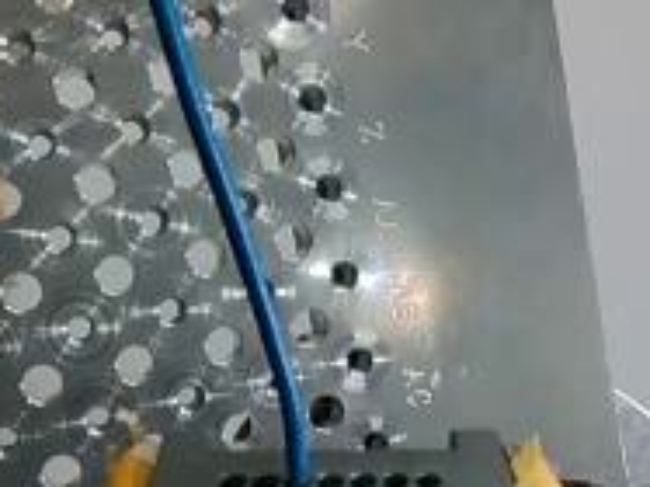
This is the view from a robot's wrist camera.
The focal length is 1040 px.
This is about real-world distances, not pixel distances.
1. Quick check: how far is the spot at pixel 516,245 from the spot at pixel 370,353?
4.4 centimeters
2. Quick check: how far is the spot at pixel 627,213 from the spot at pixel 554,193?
4.2 centimeters
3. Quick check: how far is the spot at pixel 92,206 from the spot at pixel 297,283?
4.8 centimeters
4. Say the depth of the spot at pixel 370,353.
24.1 centimeters
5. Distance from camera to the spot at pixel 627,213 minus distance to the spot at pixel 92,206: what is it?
6.0 centimeters
